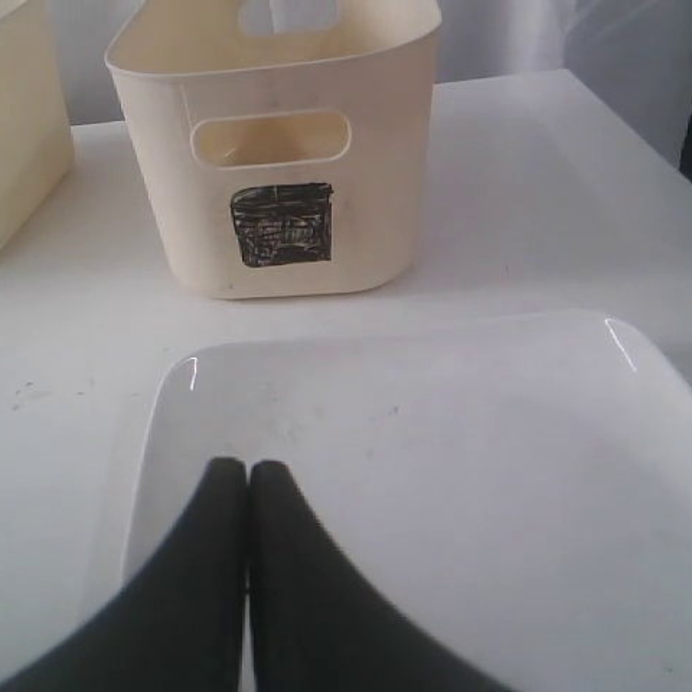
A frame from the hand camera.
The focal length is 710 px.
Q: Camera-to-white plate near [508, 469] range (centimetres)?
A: 31.9
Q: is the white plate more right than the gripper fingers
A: yes
